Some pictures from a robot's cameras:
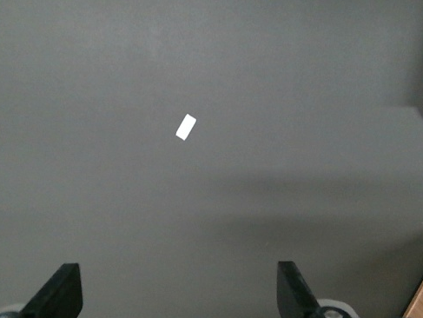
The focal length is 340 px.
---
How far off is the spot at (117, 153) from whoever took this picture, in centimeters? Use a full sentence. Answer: Relative to the camera, the spot at (117, 153) sits at a depth of 53.5 centimetres.
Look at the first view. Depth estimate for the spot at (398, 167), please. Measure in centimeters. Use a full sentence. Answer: The spot at (398, 167) lies at roughly 52.3 centimetres from the camera.
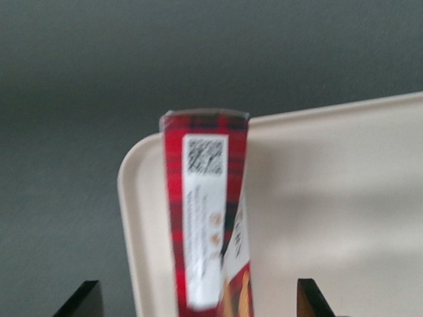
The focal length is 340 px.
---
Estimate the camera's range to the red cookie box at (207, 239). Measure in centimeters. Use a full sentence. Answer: Looking through the camera, the red cookie box at (207, 239) is about 13.9 centimetres away.
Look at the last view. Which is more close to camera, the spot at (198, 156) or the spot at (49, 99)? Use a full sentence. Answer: In the comparison between the spot at (198, 156) and the spot at (49, 99), the closer to the camera is the spot at (198, 156).
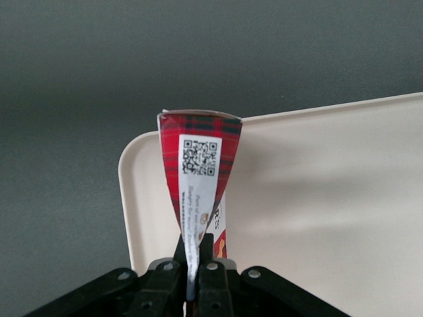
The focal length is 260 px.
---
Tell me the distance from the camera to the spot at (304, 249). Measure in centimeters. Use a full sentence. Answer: Seen from the camera, the spot at (304, 249) lies at a depth of 24.0 centimetres.
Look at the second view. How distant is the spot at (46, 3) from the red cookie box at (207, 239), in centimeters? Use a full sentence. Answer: The red cookie box at (207, 239) and the spot at (46, 3) are 23.8 centimetres apart.
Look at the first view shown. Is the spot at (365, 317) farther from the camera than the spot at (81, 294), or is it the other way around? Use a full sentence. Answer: For the spot at (365, 317) versus the spot at (81, 294), the deeper object is the spot at (365, 317).
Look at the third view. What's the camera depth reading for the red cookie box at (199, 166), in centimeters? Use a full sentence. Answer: The image puts the red cookie box at (199, 166) at a depth of 12.9 centimetres.
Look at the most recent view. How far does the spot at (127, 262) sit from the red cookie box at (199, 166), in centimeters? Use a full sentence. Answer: The red cookie box at (199, 166) and the spot at (127, 262) are 15.9 centimetres apart.
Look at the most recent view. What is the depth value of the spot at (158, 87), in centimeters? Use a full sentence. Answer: Relative to the camera, the spot at (158, 87) sits at a depth of 24.5 centimetres.
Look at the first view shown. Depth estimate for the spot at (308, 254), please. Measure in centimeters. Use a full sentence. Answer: The z-distance from the camera to the spot at (308, 254) is 55.6 centimetres.
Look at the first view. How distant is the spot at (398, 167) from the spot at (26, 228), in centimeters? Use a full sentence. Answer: The segment joining the spot at (26, 228) and the spot at (398, 167) has a length of 61.4 centimetres.
